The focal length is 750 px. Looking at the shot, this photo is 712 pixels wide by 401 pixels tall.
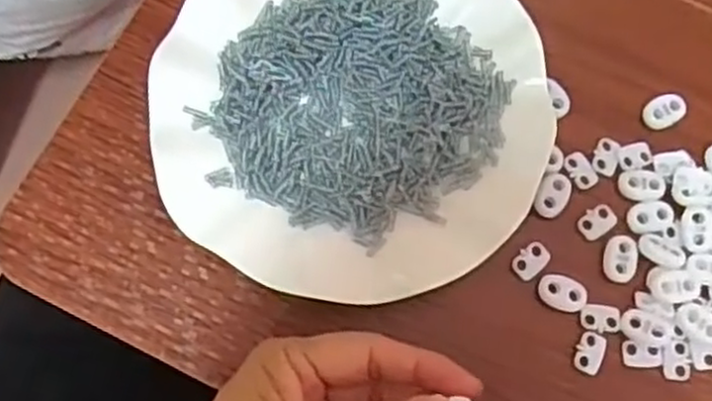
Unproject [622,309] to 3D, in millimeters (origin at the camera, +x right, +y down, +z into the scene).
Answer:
(126, 51, 356)

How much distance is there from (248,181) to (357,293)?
7.3 cm

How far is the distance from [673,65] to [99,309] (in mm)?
315

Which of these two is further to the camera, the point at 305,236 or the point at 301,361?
the point at 305,236

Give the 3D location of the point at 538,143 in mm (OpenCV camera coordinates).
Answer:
(86, -27, 355)

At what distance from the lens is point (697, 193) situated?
365mm

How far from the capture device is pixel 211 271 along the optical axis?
1.172 feet

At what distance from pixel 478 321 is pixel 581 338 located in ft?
0.16

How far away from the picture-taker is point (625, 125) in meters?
0.38

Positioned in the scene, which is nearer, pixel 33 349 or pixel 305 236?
pixel 305 236

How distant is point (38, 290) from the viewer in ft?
1.16

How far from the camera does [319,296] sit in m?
0.34

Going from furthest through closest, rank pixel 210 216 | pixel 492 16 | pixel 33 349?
1. pixel 33 349
2. pixel 492 16
3. pixel 210 216

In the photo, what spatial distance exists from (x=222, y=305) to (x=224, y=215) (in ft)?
0.14

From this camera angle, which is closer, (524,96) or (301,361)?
(301,361)

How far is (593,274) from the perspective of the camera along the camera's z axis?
360mm

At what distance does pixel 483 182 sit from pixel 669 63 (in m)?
0.13

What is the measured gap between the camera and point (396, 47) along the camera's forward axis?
0.37 meters

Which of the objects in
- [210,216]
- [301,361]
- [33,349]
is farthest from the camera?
[33,349]

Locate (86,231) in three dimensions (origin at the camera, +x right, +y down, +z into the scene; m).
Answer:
(-0.129, 0.015, 0.361)

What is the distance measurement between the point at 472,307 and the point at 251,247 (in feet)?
0.35

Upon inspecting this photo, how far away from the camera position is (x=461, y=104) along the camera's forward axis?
365mm

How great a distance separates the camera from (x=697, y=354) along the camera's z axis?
0.35 m
